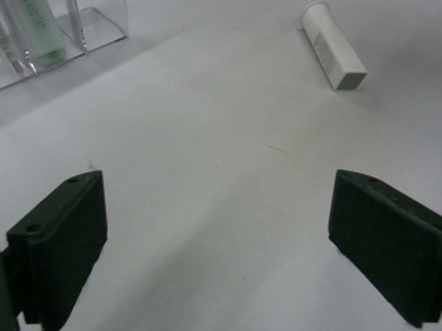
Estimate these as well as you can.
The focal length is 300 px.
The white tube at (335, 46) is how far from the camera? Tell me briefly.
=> Somewhere near 246 mm.
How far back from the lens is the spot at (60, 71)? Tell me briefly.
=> 210 mm, roughly.
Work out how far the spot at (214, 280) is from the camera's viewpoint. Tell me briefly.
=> Approximately 147 mm.
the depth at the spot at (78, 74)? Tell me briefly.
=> Maybe 211 mm.
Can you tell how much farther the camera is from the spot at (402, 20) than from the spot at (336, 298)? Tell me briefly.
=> 184 mm.
